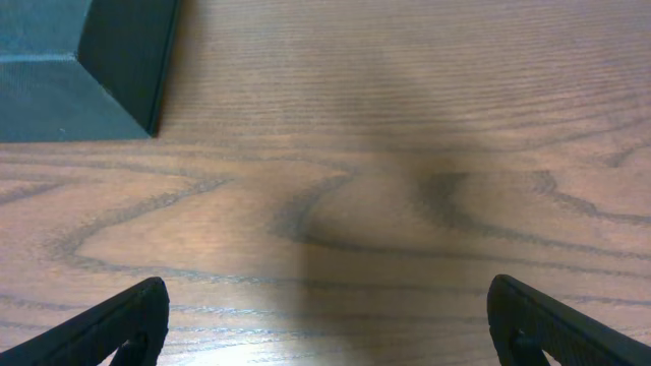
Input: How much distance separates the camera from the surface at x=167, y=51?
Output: 259 mm
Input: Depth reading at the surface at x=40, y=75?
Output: 166 mm
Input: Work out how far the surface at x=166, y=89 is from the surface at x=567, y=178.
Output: 290 mm
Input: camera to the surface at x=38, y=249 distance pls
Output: 202 mm
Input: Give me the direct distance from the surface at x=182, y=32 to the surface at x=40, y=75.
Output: 127 mm
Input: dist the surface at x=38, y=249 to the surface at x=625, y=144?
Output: 393 mm
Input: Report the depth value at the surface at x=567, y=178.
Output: 218 mm
